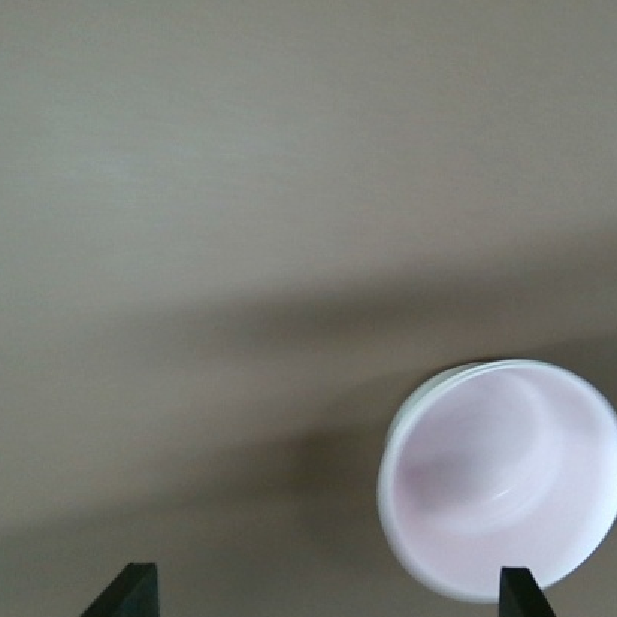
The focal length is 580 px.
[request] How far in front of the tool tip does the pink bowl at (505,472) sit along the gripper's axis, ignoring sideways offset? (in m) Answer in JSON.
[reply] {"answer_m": 0.158}
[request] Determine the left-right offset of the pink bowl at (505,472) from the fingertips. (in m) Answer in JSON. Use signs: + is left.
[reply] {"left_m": -0.087}
